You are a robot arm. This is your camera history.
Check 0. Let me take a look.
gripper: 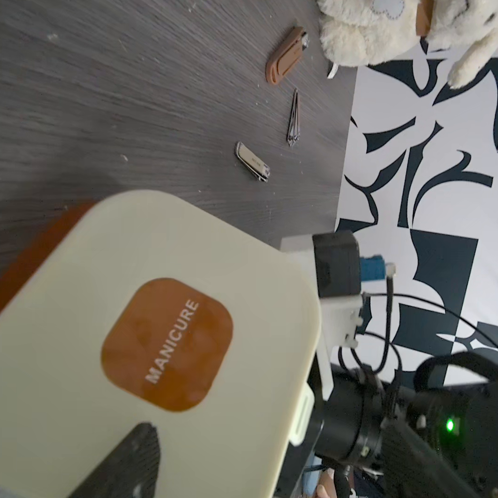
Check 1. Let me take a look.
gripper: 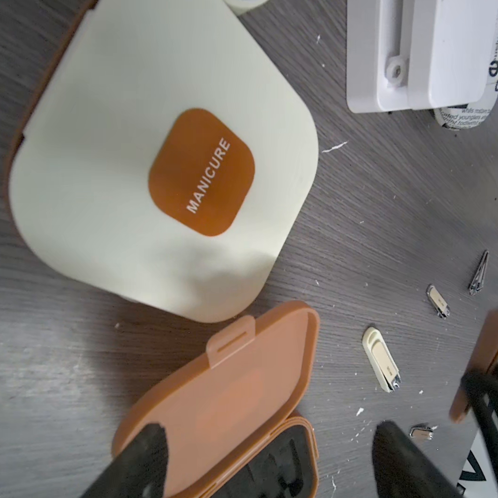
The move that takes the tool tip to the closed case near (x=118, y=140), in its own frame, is 4.7 cm to the left, 7.6 cm up and 4.6 cm forward.
